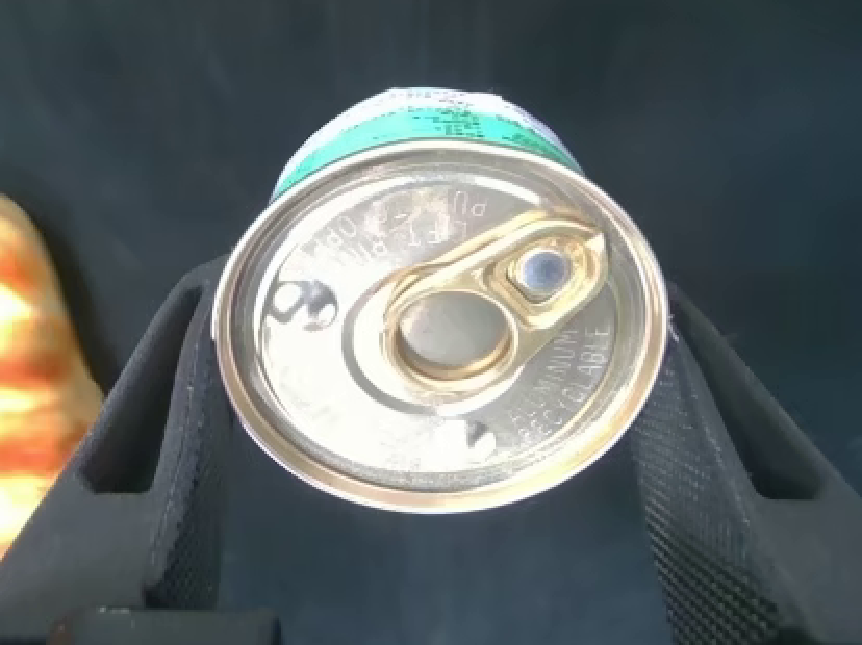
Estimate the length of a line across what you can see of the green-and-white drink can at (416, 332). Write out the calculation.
Real size ≈ 6.8 cm
Endpoints: (277, 461), (584, 179)
Size in the image = √((584 − 277)² + (461 − 179)²) = 417 px
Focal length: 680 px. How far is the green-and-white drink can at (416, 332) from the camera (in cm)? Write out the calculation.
Distance from the camera = focal length × real size / size in the image = 680 × 6.8 / 417 = 11.1 cm
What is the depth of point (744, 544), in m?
0.082
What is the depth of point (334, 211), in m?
0.100
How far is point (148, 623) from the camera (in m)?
0.069
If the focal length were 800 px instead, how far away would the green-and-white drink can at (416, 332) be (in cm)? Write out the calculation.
Distance from the camera = focal length × real size / size in the image = 800 × 6.8 / 417 = 13.0 cm
